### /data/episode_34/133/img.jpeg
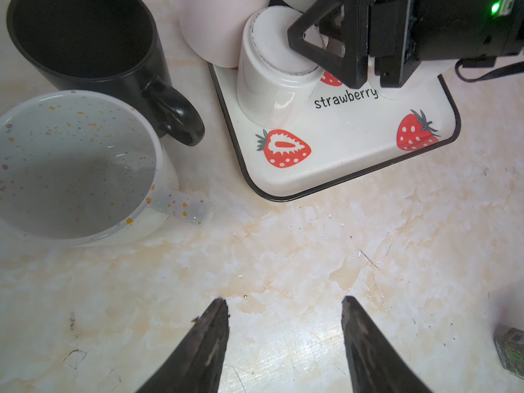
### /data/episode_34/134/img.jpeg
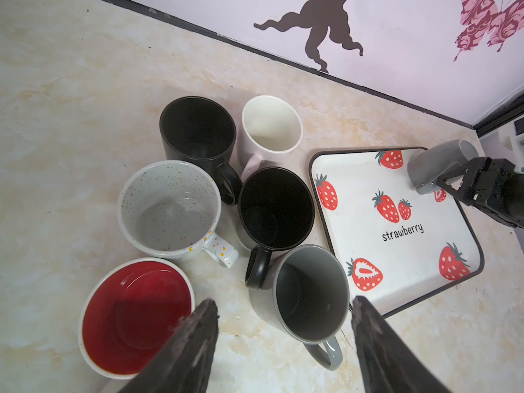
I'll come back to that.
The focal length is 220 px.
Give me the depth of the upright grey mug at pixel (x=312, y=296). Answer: Somewhere near 27.8 cm.
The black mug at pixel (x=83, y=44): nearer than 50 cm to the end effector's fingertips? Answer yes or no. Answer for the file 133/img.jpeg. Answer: yes
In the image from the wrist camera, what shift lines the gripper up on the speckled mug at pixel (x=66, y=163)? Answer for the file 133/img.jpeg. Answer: The move is 16.8 cm to the left and 2.6 cm up.
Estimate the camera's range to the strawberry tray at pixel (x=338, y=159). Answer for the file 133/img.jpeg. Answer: The strawberry tray at pixel (x=338, y=159) sits about 28.6 cm away.
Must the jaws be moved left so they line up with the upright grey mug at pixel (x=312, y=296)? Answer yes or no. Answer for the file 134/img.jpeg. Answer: no
